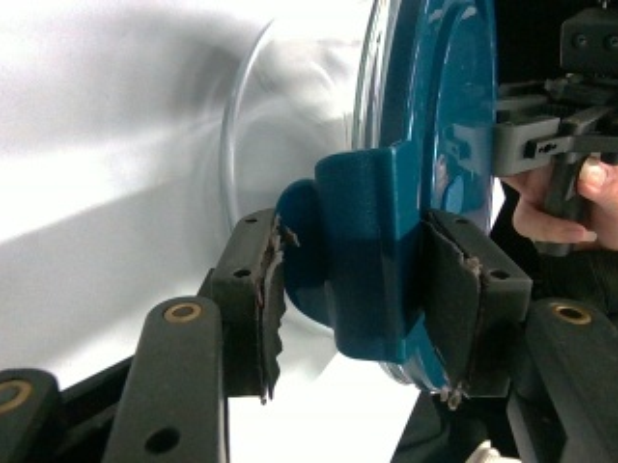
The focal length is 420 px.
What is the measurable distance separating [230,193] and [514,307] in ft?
0.371

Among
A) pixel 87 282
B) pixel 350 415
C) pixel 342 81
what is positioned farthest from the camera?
pixel 342 81

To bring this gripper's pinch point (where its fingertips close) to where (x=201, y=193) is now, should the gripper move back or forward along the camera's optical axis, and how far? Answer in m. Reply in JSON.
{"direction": "forward", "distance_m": 0.044}

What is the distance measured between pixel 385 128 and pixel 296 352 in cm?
10.9

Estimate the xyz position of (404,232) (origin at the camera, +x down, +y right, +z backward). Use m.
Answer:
(0.000, 0.021, -0.093)

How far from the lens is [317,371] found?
0.599 ft

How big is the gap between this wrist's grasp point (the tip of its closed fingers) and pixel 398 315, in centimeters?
2.3

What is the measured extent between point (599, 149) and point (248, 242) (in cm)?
19.5

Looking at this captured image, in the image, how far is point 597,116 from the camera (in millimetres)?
204

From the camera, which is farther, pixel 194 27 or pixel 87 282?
pixel 194 27

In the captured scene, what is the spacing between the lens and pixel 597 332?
0.062 meters

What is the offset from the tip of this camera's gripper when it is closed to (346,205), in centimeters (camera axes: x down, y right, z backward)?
(-1.3, -0.2, 2.1)

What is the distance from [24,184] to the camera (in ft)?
0.370

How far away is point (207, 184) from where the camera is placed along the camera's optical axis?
161 millimetres

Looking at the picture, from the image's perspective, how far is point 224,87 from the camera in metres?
0.181

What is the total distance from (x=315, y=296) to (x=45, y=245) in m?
0.074

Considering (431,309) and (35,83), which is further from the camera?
(35,83)

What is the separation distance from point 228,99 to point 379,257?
116 mm

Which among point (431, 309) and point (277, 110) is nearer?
point (431, 309)

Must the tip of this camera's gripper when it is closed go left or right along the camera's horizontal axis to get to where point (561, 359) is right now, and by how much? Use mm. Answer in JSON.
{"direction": "right", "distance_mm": 24}

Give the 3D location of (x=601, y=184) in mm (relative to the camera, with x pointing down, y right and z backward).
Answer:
(-25, 156, -220)

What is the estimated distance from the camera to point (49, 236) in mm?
115

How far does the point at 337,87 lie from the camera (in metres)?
0.246

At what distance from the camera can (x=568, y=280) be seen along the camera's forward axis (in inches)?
11.67

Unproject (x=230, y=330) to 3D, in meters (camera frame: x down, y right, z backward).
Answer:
(0.018, -0.014, -0.076)

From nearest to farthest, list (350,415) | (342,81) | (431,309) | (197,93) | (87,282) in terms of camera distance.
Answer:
(431,309), (87,282), (197,93), (350,415), (342,81)

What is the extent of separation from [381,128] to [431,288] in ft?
0.130
